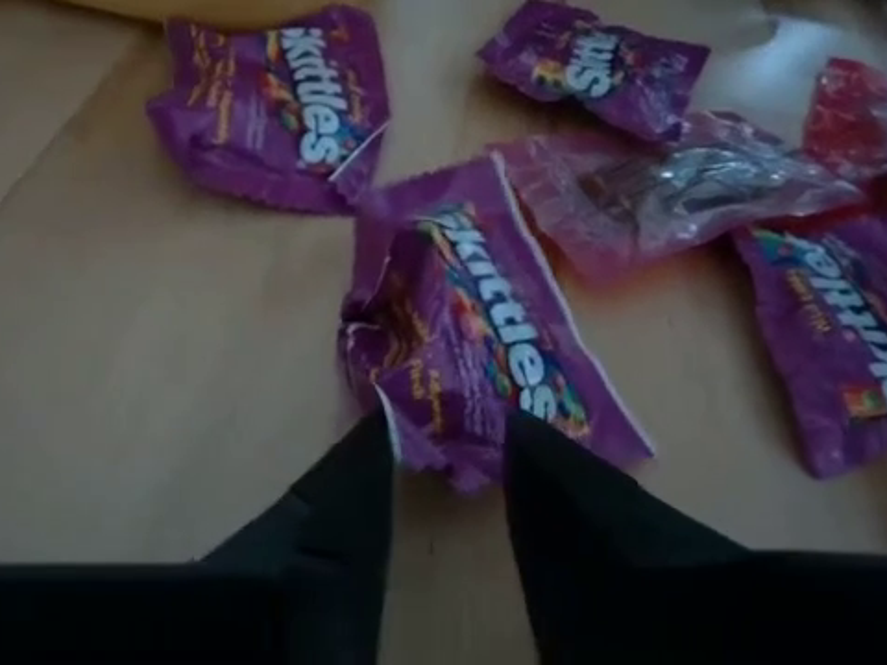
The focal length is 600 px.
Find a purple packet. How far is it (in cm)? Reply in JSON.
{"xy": [858, 311], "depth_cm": 14.6}
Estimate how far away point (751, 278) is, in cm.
16.5
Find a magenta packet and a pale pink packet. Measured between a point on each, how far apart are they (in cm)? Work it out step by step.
Magenta packet: at (270, 111), depth ~ 15.4 cm
Pale pink packet: at (627, 200), depth ~ 16.5 cm
Offset across the image ~ 9.9 cm
Depth offset = 16.5 - 15.4 = 1.1 cm
Total distance = sqrt(offset across the image**2 + depth offset**2) = sqrt(9.9**2 + 1.1**2) = 10.0 cm
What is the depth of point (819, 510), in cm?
12.7
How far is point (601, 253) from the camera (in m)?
0.154
